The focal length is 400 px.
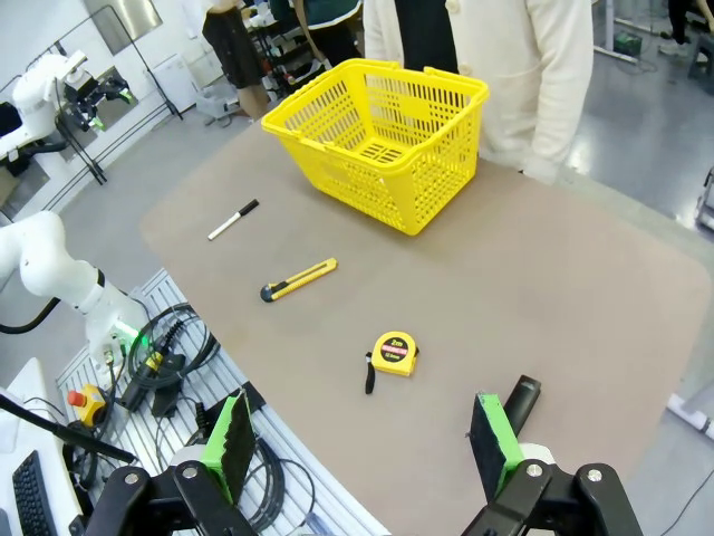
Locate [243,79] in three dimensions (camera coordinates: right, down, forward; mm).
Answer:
(-743, -1293, 2372)

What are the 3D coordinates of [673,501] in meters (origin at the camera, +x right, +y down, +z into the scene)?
(1.096, 0.779, 0.922)

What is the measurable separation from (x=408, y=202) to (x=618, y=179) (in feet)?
5.869

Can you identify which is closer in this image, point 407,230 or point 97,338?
point 407,230

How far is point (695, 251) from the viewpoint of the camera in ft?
4.556

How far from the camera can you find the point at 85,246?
2938 millimetres

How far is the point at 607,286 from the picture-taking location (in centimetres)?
52.4

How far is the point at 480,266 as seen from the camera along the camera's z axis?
2.010 feet

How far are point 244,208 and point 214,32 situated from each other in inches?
78.56

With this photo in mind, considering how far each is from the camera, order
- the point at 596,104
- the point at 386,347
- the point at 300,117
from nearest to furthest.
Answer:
the point at 386,347 < the point at 300,117 < the point at 596,104

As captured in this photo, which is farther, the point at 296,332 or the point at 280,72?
the point at 280,72

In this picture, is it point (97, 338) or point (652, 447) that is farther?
point (652, 447)

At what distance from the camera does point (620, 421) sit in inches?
16.24

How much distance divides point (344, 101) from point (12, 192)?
4360 mm

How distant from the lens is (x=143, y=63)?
3.597m

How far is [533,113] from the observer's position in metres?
0.710

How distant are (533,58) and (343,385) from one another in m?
0.654

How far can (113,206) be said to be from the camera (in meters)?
3.164

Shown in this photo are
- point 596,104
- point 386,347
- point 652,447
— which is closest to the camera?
point 386,347

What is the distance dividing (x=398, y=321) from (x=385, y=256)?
12.8 cm

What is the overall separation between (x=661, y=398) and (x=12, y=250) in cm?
117.0

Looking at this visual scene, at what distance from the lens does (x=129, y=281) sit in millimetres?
2405

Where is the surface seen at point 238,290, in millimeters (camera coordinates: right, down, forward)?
(-221, 26, 731)
